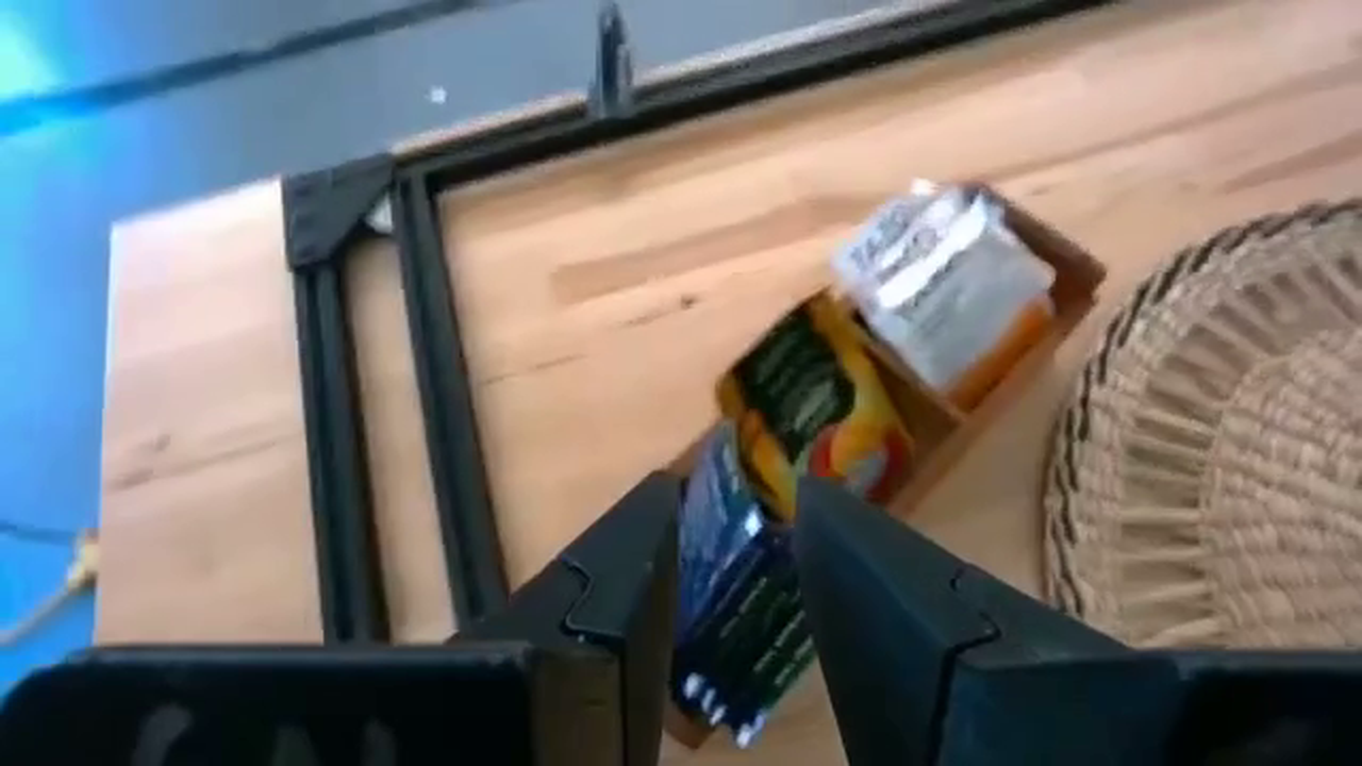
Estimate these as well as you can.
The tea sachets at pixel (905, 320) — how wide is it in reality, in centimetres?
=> approximately 8.3 centimetres
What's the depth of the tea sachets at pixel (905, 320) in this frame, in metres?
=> approximately 0.259 metres
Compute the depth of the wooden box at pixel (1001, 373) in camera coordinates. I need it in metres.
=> approximately 0.285 metres
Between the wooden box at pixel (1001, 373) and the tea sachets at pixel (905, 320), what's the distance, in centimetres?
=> approximately 5.8 centimetres
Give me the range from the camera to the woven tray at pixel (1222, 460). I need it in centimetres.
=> approximately 29.8 centimetres
